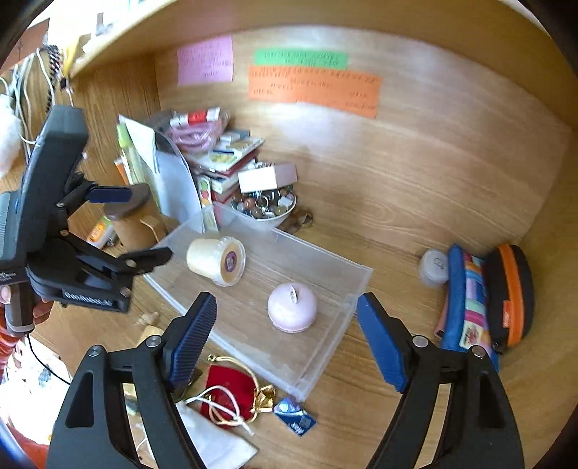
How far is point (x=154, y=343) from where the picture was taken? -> 6.6 centimeters
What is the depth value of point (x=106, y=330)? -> 24.1 centimeters
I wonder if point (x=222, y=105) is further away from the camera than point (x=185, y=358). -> yes
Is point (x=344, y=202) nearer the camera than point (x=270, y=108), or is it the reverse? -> point (x=270, y=108)
